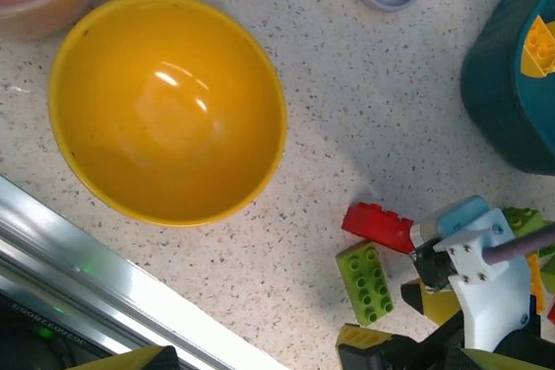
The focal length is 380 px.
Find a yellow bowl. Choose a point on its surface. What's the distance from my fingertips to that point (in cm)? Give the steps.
Where the fingertips would meet: at (312, 367), depth ≈ 9.3 cm
Yellow bowl: at (167, 104), depth ≈ 23.0 cm
Ahead = object depth - fingertip depth = 23.0 - 9.3 = 13.7 cm
Right of the fingertips ≈ -8.5 cm
Down from the fingertips ≈ -10.8 cm
Straight-line distance = √(ahead² + right² + down²) = √(13.7² + (-8.5)² + (-10.8)²) = 19.4 cm
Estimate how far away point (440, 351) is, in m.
0.201
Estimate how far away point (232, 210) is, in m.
0.203
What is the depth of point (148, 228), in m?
0.241
